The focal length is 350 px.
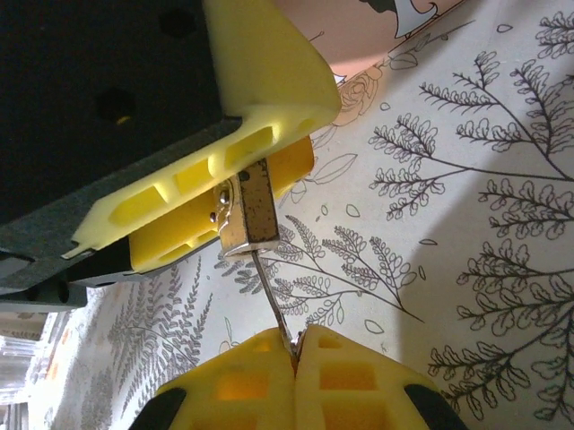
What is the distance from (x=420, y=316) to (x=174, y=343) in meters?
0.140

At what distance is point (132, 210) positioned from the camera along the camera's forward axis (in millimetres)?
64

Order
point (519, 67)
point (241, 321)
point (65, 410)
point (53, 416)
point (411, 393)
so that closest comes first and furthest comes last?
point (411, 393) → point (519, 67) → point (241, 321) → point (65, 410) → point (53, 416)

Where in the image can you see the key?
(269, 296)

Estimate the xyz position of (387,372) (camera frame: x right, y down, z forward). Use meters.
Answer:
(0.019, 0.031, 0.068)

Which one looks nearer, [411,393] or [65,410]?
[411,393]

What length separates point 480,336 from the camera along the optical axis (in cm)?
7.5

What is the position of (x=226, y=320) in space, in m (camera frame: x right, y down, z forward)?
(-0.027, 0.046, 0.152)

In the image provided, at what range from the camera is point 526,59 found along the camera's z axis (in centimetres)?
8.5

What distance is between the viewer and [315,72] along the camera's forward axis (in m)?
0.077

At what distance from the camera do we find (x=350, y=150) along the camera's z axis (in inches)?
4.88

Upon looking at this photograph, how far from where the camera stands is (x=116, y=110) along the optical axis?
0.175 feet

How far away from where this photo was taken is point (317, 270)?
0.118m

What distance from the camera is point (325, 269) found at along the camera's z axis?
0.381 feet

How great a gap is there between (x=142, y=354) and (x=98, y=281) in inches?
5.38

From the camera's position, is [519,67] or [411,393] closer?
[411,393]

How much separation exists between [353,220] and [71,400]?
32.1cm

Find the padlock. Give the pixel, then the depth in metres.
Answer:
(252,216), 0.076 metres

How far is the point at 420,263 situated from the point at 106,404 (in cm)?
24.1
